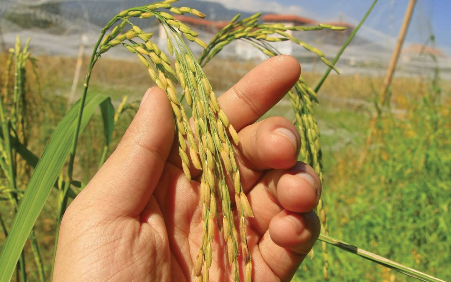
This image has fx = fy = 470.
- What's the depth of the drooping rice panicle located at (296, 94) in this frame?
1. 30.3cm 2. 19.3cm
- 2.
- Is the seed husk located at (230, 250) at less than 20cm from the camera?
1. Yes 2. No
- 1.
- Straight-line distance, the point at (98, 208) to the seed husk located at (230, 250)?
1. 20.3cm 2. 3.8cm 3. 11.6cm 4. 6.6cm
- 4.
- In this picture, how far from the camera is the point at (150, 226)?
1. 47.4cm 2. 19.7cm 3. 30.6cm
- 2.
